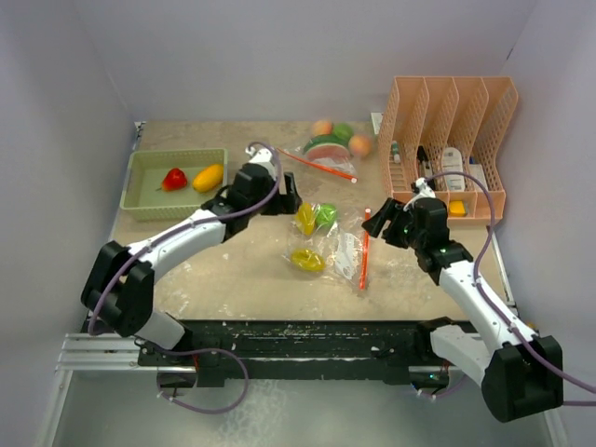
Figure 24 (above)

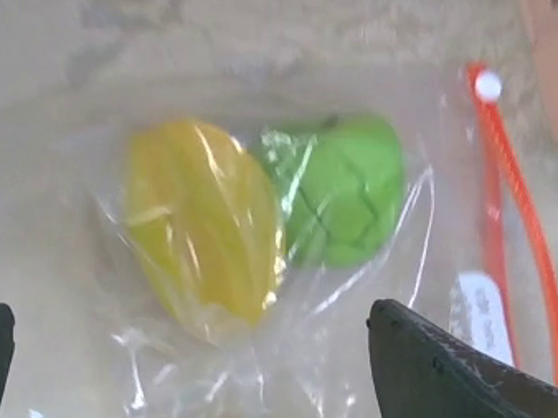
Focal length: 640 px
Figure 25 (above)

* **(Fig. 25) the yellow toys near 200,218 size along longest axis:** 3 in
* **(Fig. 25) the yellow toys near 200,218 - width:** 2 in
